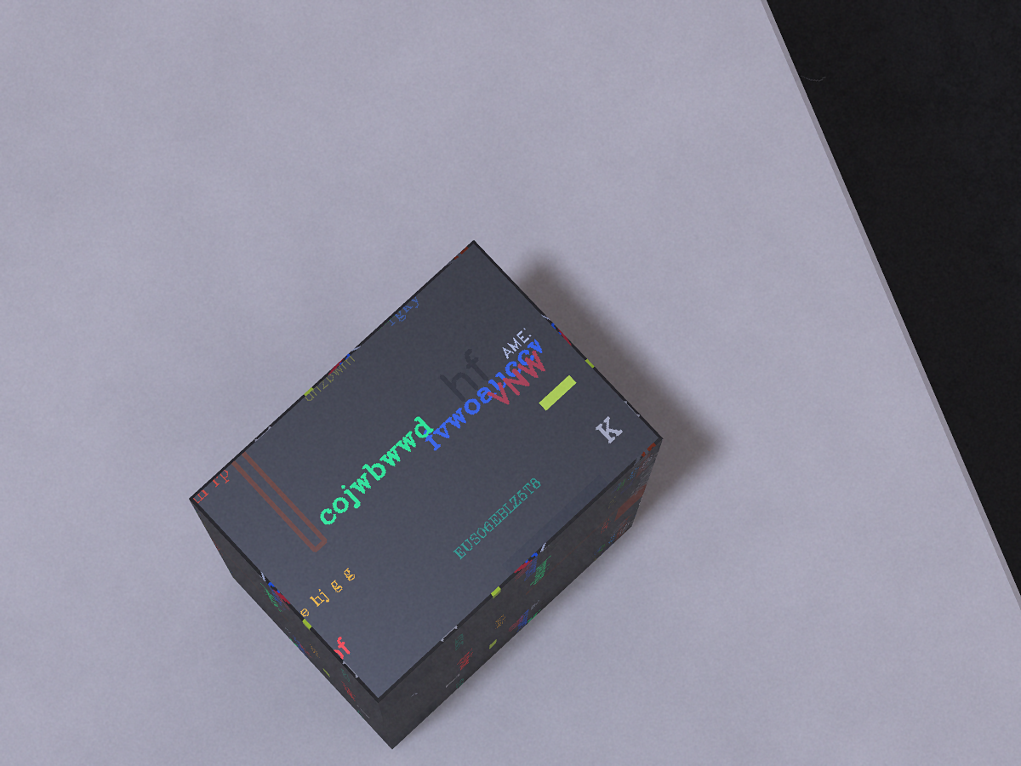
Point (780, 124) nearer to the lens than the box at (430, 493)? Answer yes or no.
no

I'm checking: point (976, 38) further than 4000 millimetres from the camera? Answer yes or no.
no

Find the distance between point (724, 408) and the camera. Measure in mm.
roughly 953 millimetres

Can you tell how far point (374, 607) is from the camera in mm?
roughly 787 millimetres

